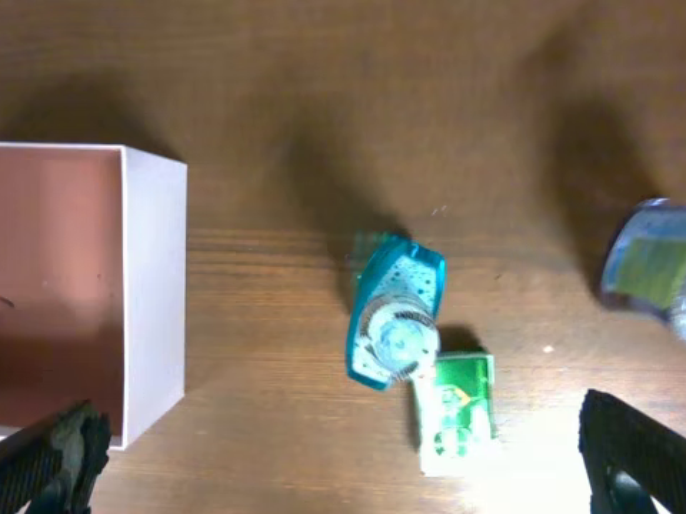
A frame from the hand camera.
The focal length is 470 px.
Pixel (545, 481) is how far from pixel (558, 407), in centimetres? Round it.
6
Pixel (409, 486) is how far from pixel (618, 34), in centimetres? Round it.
37
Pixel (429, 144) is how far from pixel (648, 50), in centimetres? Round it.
16
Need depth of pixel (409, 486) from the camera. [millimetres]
368
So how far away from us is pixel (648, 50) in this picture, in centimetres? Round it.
33
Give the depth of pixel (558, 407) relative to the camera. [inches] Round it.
14
